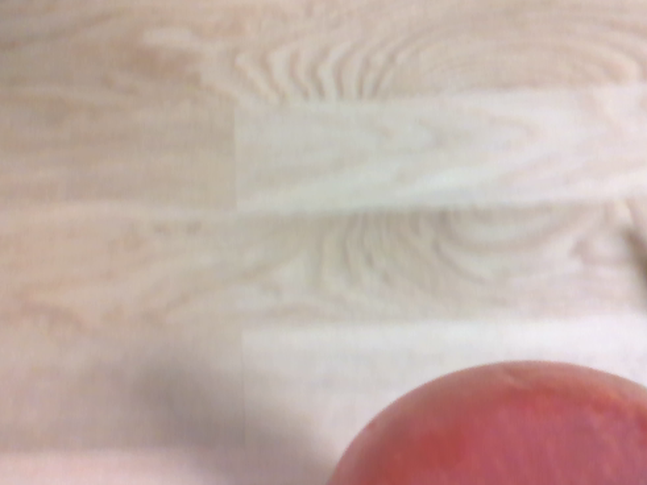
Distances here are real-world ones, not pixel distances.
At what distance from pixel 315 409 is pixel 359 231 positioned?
78 millimetres

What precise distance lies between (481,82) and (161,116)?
0.457 feet

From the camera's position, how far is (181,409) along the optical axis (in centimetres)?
34.5

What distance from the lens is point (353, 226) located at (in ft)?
1.126

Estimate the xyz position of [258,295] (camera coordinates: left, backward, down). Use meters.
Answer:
(0.028, -0.344, 0.023)

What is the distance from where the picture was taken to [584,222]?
0.339m

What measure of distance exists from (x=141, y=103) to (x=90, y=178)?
4.0 centimetres

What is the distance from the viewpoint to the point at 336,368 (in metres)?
0.342

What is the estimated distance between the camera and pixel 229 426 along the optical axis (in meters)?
0.344

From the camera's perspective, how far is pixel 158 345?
34.6 cm

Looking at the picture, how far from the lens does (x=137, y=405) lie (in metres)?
0.345

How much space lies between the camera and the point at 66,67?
351 millimetres

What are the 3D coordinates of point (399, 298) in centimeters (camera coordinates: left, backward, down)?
(-3.3, -34.2, 2.4)

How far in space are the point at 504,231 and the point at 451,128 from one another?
50 mm

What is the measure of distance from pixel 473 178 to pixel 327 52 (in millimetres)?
84

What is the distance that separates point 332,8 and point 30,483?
0.791 feet

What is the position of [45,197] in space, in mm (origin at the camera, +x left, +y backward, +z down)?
(120, -350, -20)

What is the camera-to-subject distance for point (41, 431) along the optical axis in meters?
0.347
